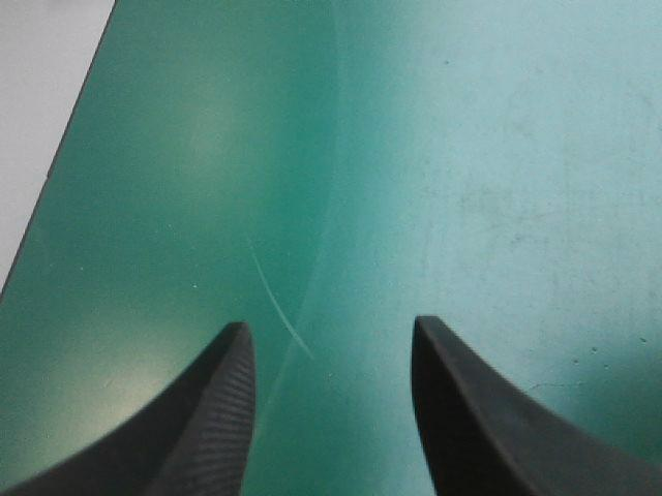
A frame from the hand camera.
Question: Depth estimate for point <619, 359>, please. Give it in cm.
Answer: 30.7

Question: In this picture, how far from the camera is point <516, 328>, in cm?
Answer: 31.6

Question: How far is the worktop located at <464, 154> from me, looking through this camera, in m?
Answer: 0.358

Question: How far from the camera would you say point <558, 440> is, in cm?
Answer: 6.9

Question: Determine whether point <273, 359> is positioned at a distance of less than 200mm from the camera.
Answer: no

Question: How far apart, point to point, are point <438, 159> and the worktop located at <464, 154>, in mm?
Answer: 19

